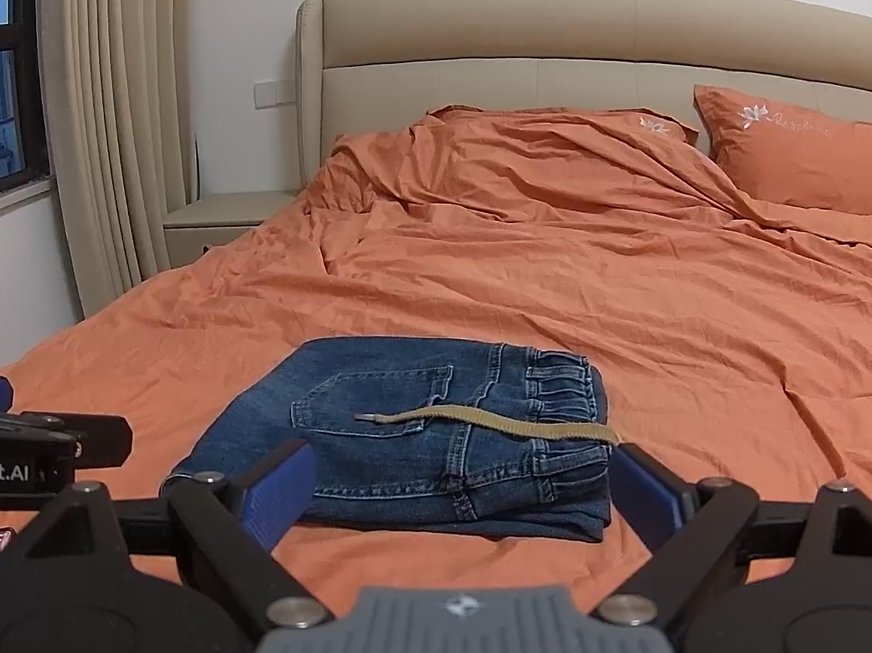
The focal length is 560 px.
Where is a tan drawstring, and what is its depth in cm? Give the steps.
Location: (494, 422)
Edges: (399, 412), (615, 433)
Span in pixels = sqrt((615 - 399)^2 + (433 - 412)^2) = 217 px
Real span: about 17.2 cm
Distance from the camera = focal length * real span / span in pixels = 560 * 17.2 / 217 = 44.4 cm
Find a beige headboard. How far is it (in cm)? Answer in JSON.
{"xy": [607, 35], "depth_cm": 137.7}
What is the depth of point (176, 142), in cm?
165.4
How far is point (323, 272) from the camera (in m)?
0.882
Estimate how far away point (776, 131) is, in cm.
117.9
